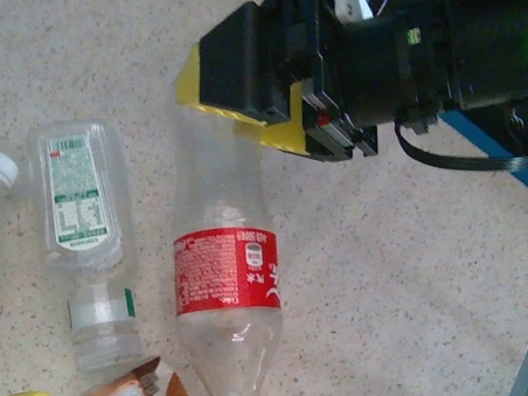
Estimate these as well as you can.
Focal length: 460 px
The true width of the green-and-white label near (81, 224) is 2.8 centimeters.
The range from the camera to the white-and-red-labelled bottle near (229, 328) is 24.7 centimeters.
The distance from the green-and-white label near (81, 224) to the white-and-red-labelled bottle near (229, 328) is 11.6 centimeters.
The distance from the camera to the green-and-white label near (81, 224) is 27.9 centimeters.
